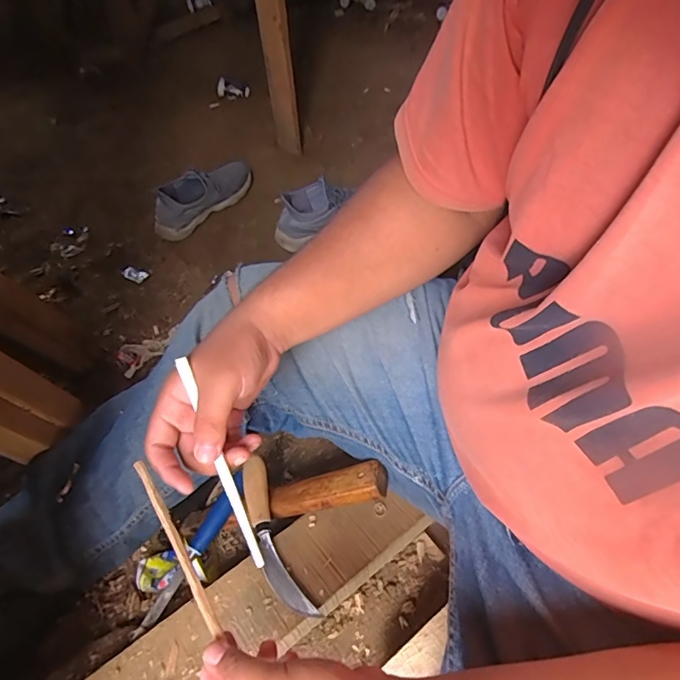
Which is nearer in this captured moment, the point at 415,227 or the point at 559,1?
the point at 559,1

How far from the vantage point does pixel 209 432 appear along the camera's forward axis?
1.125 ft

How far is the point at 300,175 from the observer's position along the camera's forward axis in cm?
125.6

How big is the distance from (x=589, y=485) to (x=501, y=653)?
0.521ft

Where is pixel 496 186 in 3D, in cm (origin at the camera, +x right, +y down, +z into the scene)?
(12.1, -11.7, 38.3)

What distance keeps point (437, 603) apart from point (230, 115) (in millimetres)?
1465

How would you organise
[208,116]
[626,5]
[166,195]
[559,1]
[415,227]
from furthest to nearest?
1. [208,116]
2. [166,195]
3. [415,227]
4. [559,1]
5. [626,5]

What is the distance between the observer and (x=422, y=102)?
0.375 m

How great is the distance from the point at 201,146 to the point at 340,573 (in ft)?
4.456

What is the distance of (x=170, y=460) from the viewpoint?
1.179ft

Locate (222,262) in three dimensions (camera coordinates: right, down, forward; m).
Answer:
(-0.265, -0.170, 1.071)

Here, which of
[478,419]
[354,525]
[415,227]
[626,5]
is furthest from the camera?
[354,525]

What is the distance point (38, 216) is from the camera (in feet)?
4.024

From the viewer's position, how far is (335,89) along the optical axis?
1498 mm

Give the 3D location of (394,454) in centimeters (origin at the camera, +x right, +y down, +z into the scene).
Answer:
(5.6, 12.2, 49.2)

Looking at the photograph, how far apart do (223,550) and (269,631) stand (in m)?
0.159

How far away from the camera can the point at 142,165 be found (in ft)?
4.718

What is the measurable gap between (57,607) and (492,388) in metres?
0.562

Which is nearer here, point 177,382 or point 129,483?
point 177,382

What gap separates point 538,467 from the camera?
29.8 centimetres

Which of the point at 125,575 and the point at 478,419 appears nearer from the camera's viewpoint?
the point at 478,419

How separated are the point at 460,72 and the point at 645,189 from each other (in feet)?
0.559

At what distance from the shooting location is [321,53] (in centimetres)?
165.1
